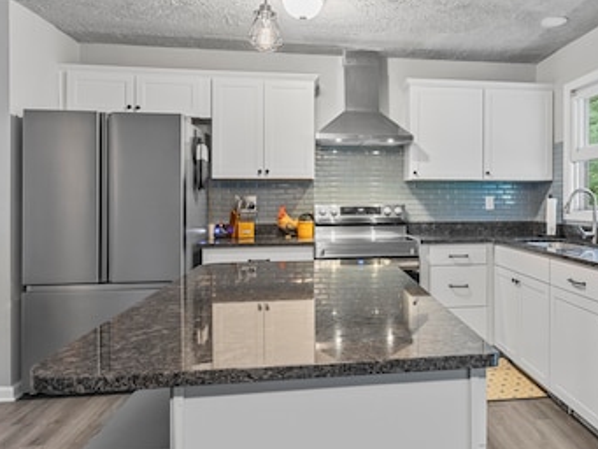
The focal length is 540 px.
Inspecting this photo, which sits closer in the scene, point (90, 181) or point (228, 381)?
point (228, 381)

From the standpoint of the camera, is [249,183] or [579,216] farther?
[249,183]

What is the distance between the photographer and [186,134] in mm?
3887

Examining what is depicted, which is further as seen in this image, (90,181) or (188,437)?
(90,181)

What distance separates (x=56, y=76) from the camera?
174 inches

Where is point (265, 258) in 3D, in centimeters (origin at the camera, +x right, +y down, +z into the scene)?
(-22, 25, 417)

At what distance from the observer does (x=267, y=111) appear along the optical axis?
4.44 metres

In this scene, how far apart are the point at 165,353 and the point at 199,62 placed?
399cm

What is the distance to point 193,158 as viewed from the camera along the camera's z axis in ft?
13.4

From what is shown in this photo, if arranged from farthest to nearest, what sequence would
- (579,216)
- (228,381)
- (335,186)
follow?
1. (335,186)
2. (579,216)
3. (228,381)

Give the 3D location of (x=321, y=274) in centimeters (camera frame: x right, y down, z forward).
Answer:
(11, 21, 232)

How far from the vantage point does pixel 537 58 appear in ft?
15.0

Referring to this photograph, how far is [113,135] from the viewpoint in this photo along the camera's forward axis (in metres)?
3.78

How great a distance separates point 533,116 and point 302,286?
131 inches

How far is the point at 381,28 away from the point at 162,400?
3.25 meters

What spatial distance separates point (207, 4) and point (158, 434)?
303 centimetres

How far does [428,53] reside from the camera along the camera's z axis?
4.56 m

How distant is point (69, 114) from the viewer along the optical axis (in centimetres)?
379

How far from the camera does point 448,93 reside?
438 cm

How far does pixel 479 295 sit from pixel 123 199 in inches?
105

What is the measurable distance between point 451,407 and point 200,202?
11.0 feet

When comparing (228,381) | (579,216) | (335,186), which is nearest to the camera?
(228,381)

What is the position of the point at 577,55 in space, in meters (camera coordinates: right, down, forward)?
(2.23, -1.36, 3.95)
